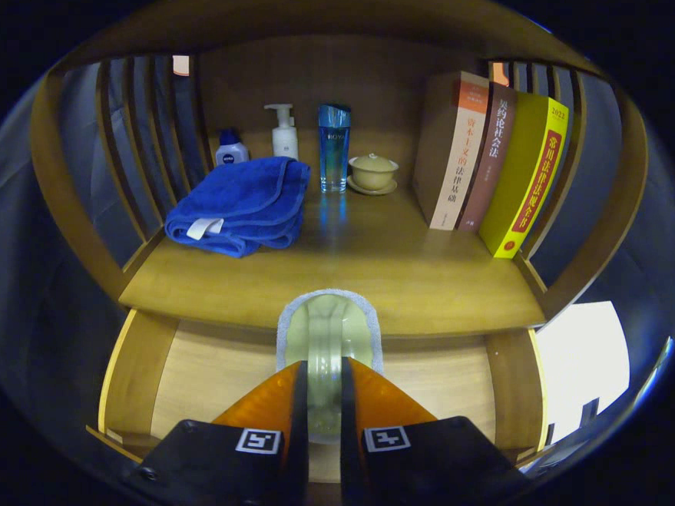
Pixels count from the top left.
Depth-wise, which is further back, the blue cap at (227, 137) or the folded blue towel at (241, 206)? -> It would be the blue cap.
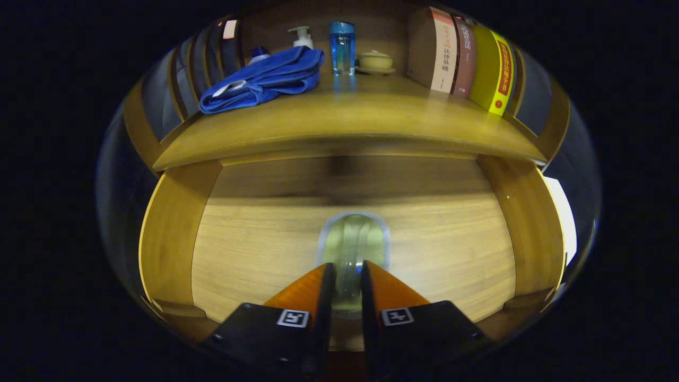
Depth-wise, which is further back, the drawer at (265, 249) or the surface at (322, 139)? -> It would be the drawer at (265, 249).
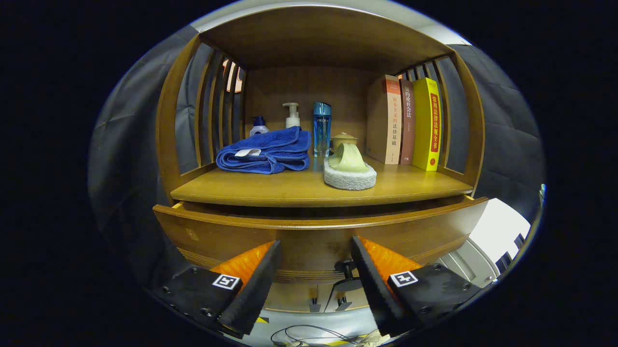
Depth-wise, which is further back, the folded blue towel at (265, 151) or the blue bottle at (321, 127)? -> It would be the blue bottle.
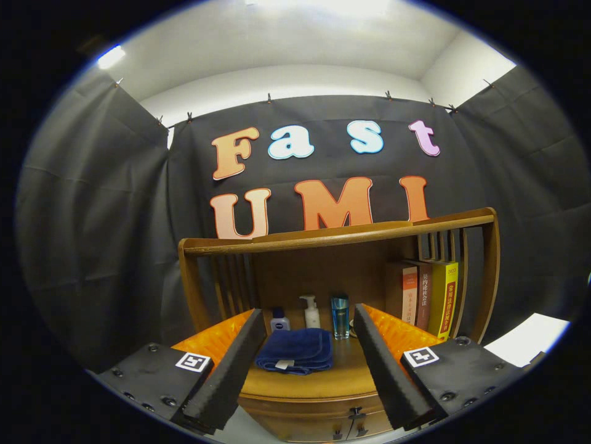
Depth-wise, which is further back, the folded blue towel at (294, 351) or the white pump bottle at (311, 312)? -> It would be the white pump bottle.
